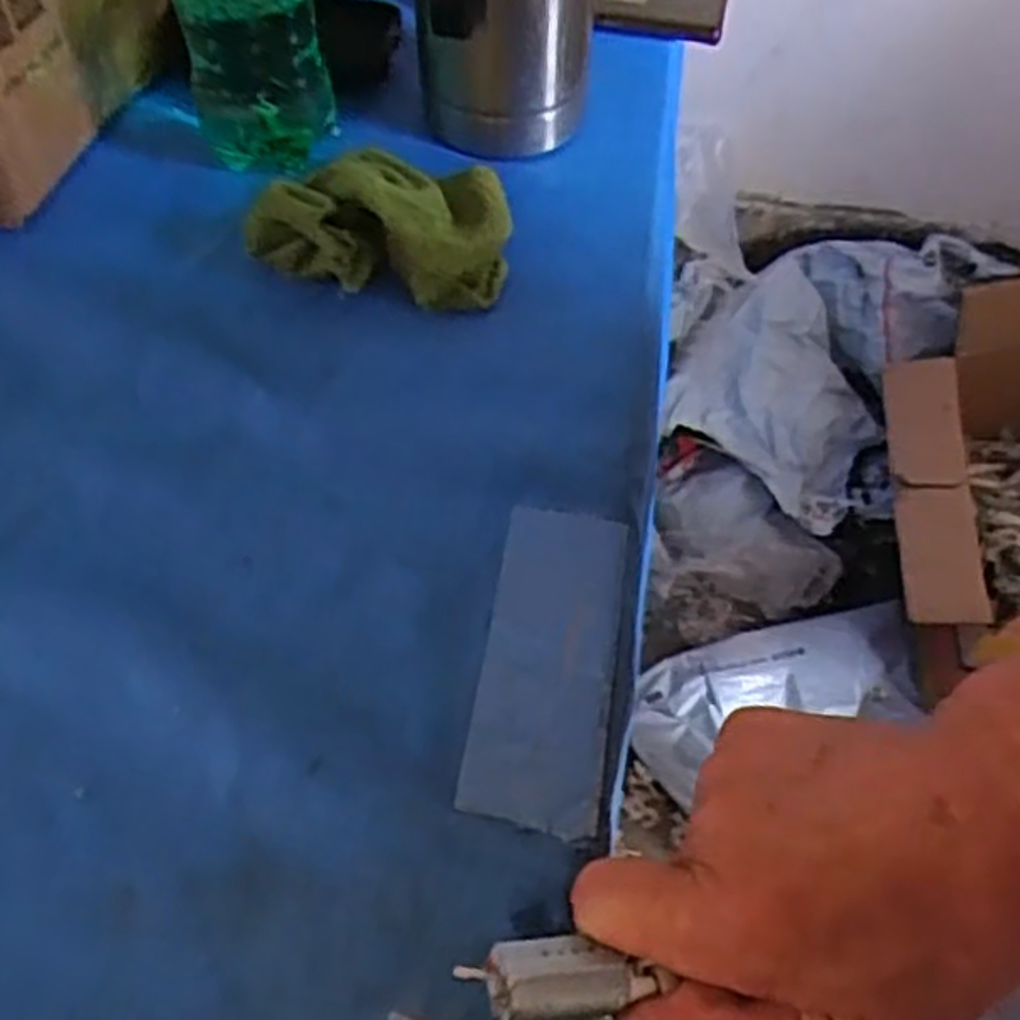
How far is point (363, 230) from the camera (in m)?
0.438
